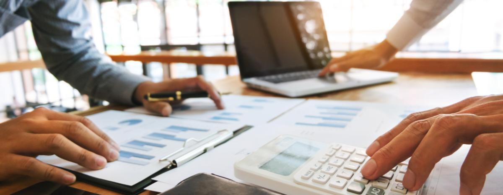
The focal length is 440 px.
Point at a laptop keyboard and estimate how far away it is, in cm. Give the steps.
Position in the image: (290, 76)
Opposite edges: (257, 78), (319, 73)
Apparent size = √((319 − 257)² + (78 − 73)²) = 62 px
True size ≈ 16.7 cm
Distance = focal length × true size / apparent size = 440 × 16.7 / 62 = 118.5 cm
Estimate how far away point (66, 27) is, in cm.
103.8
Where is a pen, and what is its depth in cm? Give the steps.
Position in the image: (175, 95)
Opposite edges: (143, 97), (208, 94)
Apparent size = √((208 − 143)² + (97 − 94)²) = 65 px
True size ≈ 13.5 cm
Distance = focal length × true size / apparent size = 440 × 13.5 / 65 = 91.4 cm
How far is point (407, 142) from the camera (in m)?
0.528
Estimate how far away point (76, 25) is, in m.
1.061
